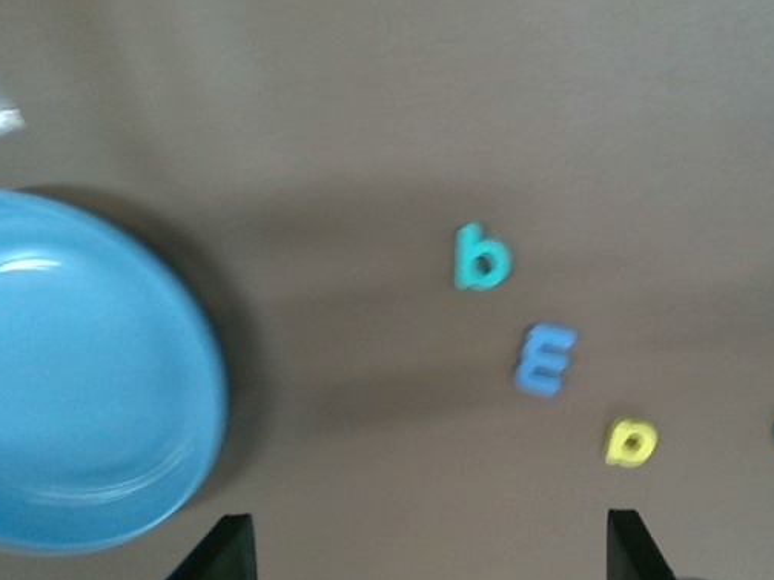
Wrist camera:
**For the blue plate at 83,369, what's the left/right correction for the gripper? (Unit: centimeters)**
20.0 left

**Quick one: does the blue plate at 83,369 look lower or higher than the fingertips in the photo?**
higher

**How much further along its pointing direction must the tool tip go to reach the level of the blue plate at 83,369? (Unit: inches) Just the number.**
6.2

